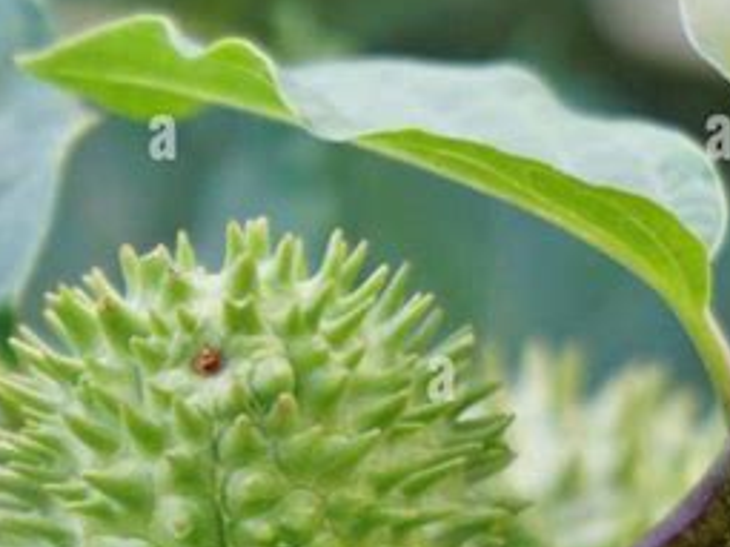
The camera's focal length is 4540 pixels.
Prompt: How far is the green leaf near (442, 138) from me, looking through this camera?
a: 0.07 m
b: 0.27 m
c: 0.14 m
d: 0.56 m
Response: b: 0.27 m

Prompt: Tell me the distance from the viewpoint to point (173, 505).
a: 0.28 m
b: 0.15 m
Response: a: 0.28 m

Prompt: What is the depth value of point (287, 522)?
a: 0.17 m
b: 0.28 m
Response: b: 0.28 m

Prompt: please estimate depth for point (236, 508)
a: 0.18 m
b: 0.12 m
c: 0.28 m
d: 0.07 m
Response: c: 0.28 m

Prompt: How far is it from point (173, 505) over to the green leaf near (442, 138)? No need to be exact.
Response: 0.03 m

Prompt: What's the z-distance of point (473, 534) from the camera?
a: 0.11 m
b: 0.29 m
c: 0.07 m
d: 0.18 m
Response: b: 0.29 m

